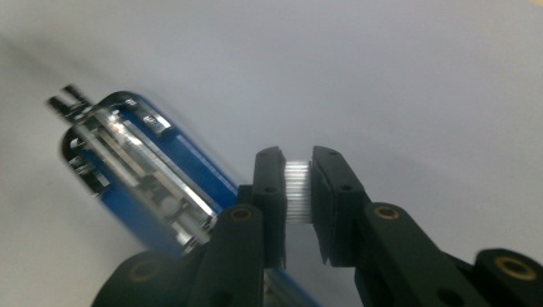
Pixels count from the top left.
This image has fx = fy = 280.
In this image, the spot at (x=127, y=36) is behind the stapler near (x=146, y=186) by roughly 3 inches.
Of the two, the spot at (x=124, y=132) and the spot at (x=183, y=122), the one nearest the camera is the spot at (x=124, y=132).
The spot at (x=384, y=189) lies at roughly 6 inches from the camera.
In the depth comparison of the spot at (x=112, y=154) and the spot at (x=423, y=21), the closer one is the spot at (x=112, y=154).
